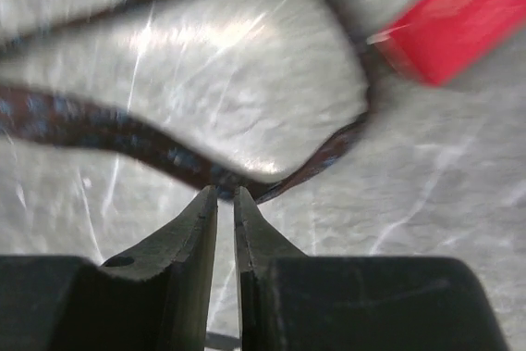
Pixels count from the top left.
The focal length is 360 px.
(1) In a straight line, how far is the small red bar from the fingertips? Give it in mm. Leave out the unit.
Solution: 144
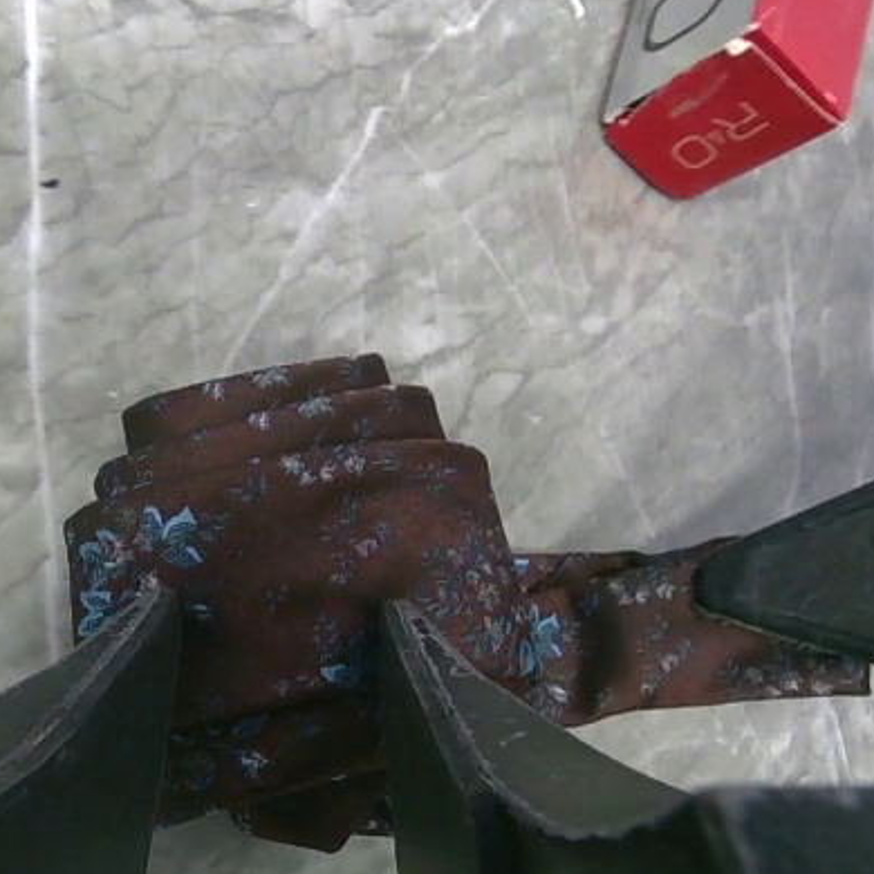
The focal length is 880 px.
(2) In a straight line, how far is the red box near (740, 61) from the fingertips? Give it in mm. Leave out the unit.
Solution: 182
